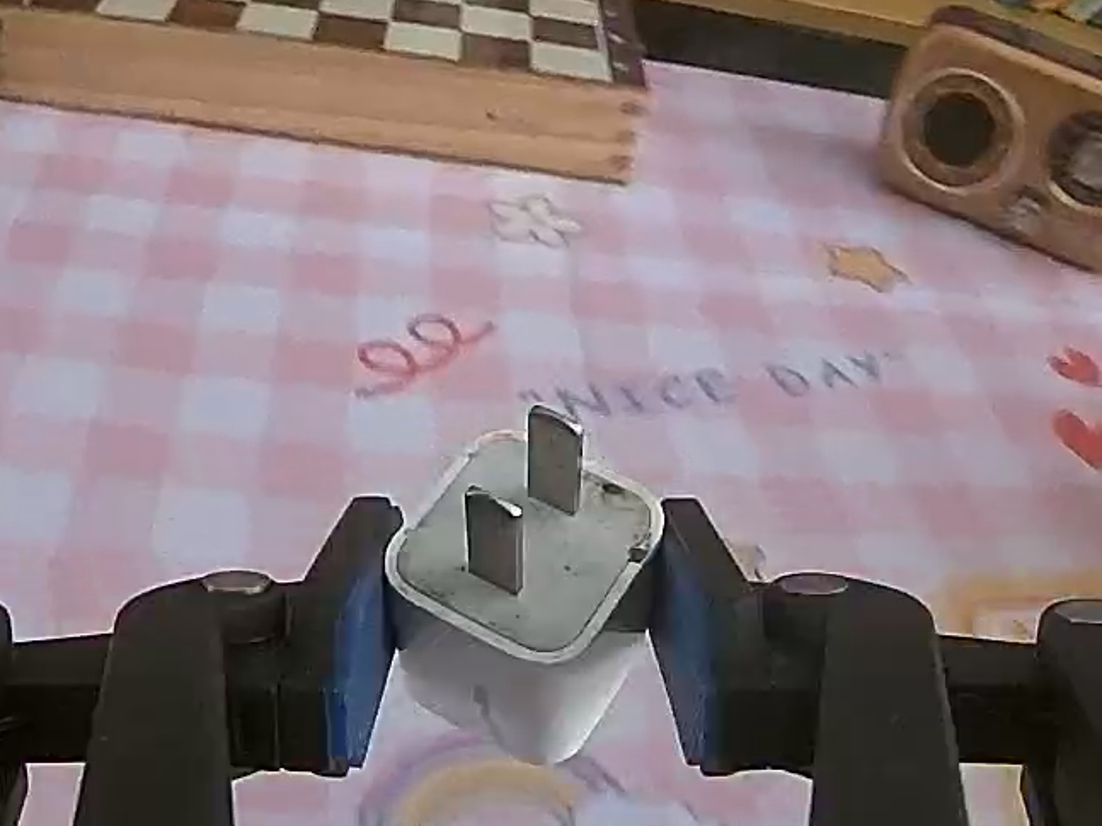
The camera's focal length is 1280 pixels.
The distance between the lens and the white charger plug near (523, 612) is 13 cm.
To grasp the white charger plug near (523, 612), the gripper must open about 3 cm.
